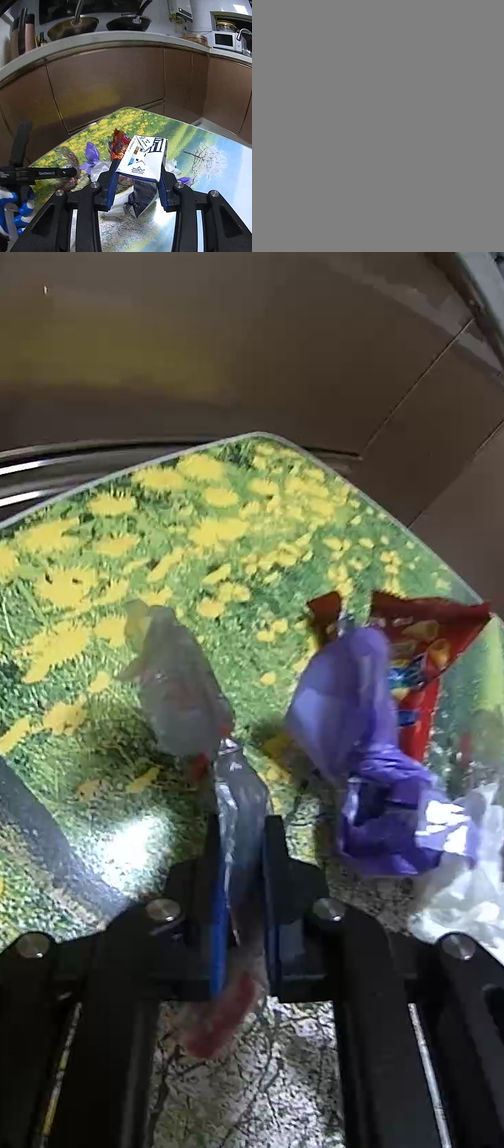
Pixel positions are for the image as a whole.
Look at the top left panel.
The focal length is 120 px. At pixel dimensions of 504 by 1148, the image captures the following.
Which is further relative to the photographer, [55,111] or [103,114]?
[103,114]

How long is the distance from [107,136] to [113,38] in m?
0.397

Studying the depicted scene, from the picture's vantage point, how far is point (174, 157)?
0.264 metres

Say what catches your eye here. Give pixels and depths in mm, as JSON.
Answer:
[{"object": "carton", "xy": [144, 157], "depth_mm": 107}]

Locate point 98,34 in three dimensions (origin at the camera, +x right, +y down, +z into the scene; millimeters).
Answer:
(-118, -362, 360)

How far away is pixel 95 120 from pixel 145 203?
446 mm

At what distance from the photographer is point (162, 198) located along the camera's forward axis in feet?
0.240

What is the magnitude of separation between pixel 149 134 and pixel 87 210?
1.026 ft

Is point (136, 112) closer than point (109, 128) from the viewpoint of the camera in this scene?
No

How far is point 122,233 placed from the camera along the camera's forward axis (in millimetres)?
138

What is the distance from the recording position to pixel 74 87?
0.426 m

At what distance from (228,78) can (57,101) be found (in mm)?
1186

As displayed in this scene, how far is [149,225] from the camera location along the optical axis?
14.3 centimetres

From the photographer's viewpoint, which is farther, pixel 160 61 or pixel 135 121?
pixel 160 61

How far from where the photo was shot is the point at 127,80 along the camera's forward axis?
0.527 meters

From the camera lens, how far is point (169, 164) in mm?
228

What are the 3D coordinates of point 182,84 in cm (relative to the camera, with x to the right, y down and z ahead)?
(37.6, -28.7, 72.0)

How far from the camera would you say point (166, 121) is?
0.400m
